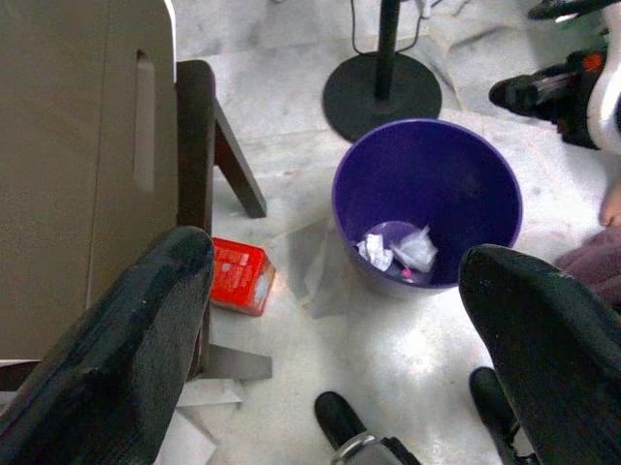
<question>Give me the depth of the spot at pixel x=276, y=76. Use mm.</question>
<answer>It's roughly 985 mm from the lens.</answer>
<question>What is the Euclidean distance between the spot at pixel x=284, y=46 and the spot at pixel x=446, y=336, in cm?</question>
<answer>I get 80.2 cm.</answer>
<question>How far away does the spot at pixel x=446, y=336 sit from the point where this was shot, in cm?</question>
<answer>About 75.3 cm.</answer>
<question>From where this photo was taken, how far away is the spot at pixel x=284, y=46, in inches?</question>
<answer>That's 40.1 in.</answer>
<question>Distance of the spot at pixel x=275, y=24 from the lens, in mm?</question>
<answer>Roughly 1045 mm.</answer>
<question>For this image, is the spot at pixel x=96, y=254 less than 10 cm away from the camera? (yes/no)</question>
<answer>no</answer>
